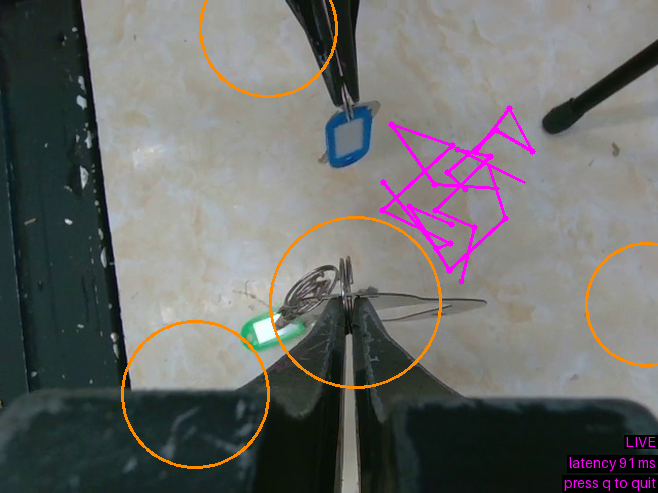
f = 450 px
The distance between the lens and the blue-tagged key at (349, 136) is twenty centimetres.
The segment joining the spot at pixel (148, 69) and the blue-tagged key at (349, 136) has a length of twenty-four centimetres.
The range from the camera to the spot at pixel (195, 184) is thirty-four centimetres.
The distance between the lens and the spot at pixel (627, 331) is twenty-nine centimetres.
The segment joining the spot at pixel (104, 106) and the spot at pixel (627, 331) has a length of forty-two centimetres.
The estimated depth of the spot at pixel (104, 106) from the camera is thirty-six centimetres.
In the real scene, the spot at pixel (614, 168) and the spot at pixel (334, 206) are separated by twenty-one centimetres, point to point.
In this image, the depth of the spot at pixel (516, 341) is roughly thirty centimetres.
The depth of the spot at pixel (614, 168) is thirty-one centimetres.
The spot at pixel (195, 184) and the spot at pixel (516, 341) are twenty-six centimetres apart.
